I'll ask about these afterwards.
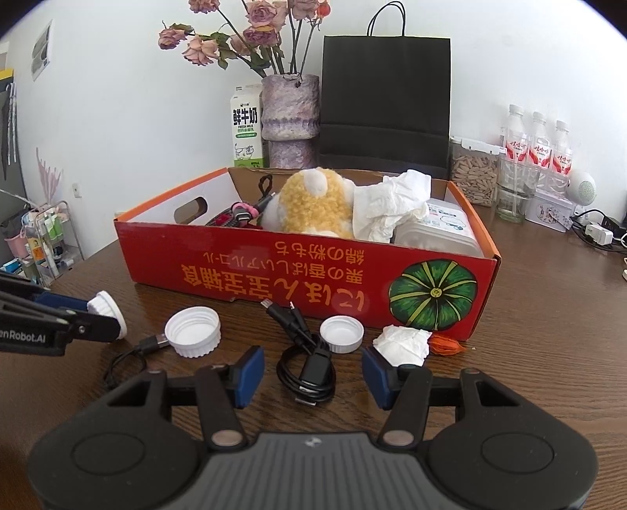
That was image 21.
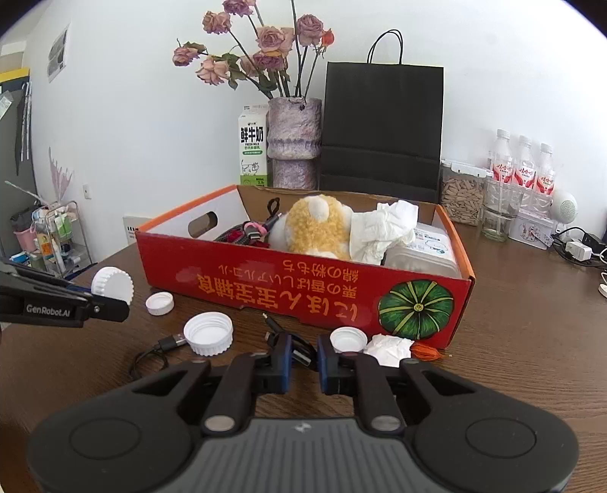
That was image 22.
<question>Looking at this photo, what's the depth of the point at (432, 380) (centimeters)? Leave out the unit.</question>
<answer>7.8</answer>
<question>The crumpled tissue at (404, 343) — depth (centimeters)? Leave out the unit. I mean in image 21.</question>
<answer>16.9</answer>
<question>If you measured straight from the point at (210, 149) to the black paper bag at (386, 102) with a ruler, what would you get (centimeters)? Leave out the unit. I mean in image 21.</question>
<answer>53.7</answer>
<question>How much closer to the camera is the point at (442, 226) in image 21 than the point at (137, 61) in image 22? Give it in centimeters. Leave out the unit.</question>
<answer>53.0</answer>
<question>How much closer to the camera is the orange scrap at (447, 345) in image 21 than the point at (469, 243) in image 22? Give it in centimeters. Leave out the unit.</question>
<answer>25.4</answer>
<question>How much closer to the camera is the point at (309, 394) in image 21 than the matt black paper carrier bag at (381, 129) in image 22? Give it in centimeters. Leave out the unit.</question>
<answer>35.6</answer>
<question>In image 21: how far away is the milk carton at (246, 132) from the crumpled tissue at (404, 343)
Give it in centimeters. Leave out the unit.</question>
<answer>61.8</answer>
